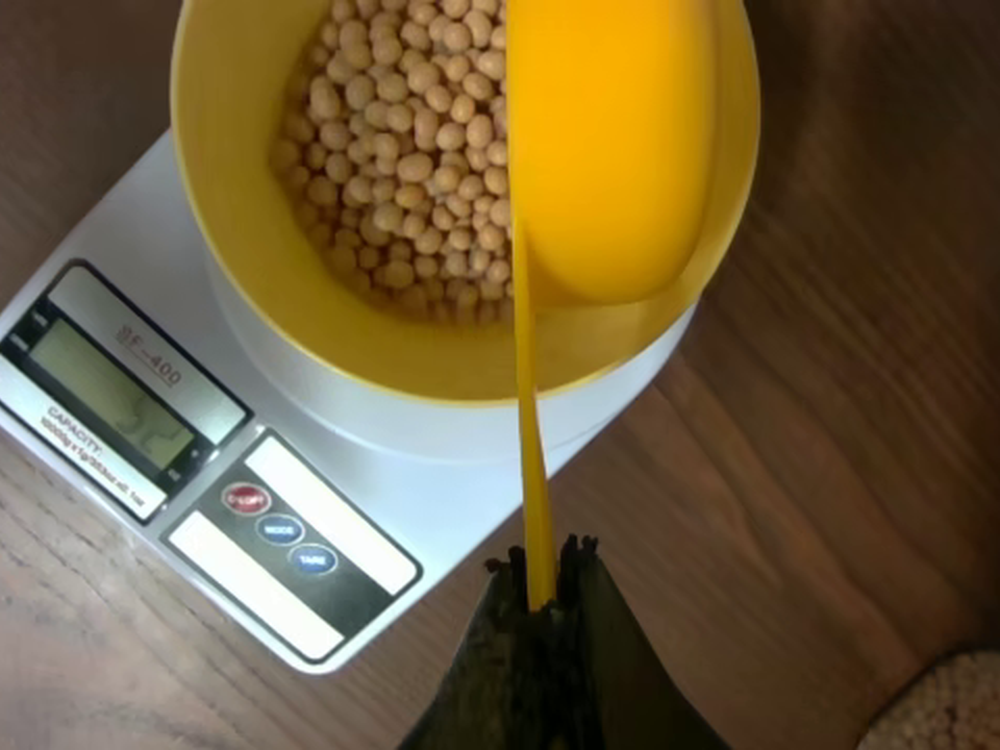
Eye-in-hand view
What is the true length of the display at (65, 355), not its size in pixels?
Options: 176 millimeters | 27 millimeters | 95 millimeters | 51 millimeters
51 millimeters
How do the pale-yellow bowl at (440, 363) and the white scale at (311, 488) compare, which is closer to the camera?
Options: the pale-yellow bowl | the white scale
the pale-yellow bowl
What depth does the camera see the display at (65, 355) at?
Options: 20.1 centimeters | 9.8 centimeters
20.1 centimeters
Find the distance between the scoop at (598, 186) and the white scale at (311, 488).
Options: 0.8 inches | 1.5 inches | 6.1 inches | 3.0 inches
6.1 inches
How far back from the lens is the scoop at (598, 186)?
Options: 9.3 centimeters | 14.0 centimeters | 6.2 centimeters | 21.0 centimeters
9.3 centimeters
